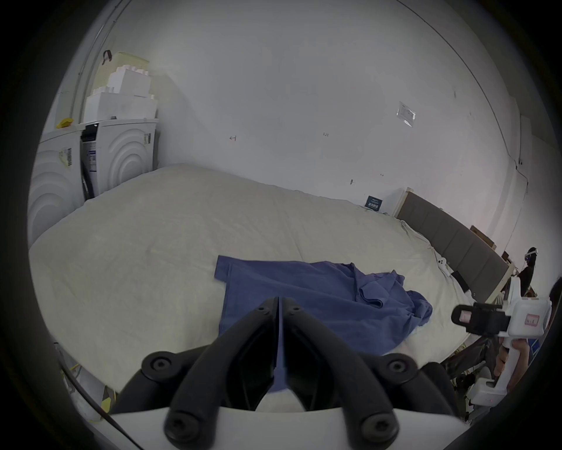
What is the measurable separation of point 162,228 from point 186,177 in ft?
1.683

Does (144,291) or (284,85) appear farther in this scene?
(284,85)

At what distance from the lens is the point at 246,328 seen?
0.070 m

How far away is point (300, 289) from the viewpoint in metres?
0.374

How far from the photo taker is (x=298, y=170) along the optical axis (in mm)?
1210

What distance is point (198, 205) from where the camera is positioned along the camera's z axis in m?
0.587

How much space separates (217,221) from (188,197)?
0.717 feet

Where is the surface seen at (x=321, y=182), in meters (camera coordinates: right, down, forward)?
(0.319, -0.343, 1.267)

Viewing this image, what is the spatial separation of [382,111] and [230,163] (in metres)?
1.304

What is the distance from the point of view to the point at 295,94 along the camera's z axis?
3.056 ft

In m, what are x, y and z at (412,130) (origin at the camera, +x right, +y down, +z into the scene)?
(1.210, -0.880, 1.046)

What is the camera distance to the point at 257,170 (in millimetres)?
1191

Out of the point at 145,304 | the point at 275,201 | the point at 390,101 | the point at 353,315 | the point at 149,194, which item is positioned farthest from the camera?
the point at 390,101

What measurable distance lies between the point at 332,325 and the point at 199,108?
4.668 feet

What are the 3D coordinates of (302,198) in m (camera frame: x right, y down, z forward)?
(0.131, -0.172, 1.031)

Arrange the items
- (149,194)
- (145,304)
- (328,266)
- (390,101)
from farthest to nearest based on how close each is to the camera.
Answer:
(390,101) > (149,194) > (328,266) > (145,304)

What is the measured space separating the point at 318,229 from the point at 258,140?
2.658 feet

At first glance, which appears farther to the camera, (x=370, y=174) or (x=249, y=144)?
(x=370, y=174)

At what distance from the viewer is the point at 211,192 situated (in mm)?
730

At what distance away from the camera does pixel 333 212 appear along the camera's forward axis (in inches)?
37.02

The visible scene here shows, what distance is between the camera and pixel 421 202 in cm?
107.3

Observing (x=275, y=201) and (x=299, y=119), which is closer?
(x=275, y=201)

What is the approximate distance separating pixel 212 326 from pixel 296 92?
1.329 metres
